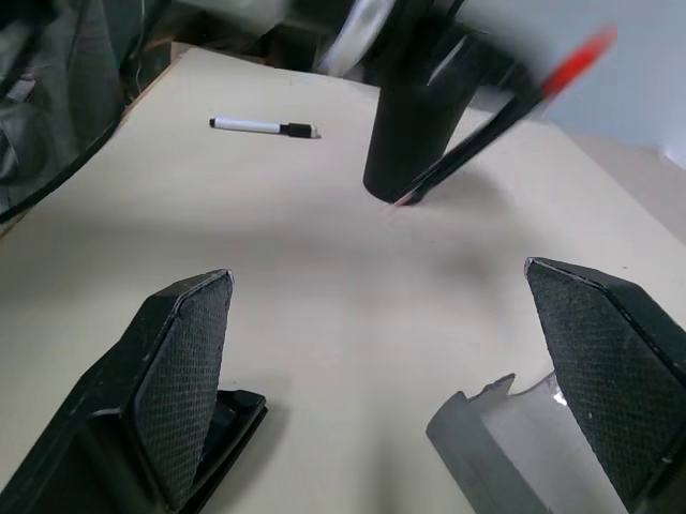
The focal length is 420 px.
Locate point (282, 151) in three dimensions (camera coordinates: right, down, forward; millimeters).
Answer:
(-54, -99, 407)

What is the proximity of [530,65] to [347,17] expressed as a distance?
0.252ft

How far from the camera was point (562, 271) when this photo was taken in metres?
0.09

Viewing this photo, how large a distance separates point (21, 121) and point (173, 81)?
0.28 meters

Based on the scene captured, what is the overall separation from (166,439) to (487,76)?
0.595ft

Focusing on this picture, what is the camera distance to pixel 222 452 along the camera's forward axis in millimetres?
155

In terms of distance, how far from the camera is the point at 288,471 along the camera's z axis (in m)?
0.18

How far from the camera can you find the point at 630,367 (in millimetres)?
66

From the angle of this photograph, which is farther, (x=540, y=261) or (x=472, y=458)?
(x=472, y=458)

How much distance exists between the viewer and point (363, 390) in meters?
0.22

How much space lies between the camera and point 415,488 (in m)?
0.18

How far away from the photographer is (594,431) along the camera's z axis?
7.6 cm

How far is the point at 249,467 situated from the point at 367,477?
51 mm

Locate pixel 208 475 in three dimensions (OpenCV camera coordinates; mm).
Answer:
(-47, 80, 150)

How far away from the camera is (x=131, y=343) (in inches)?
2.52

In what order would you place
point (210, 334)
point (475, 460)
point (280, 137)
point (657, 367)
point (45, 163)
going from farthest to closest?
point (45, 163) > point (280, 137) > point (475, 460) > point (210, 334) > point (657, 367)

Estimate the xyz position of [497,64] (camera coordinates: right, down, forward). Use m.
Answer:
(0.067, -0.080, 0.176)

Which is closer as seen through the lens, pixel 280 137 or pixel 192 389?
pixel 192 389

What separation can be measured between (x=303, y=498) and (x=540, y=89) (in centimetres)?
19.6

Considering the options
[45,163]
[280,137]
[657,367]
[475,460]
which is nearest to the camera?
[657,367]

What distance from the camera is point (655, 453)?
61mm

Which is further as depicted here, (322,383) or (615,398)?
(322,383)
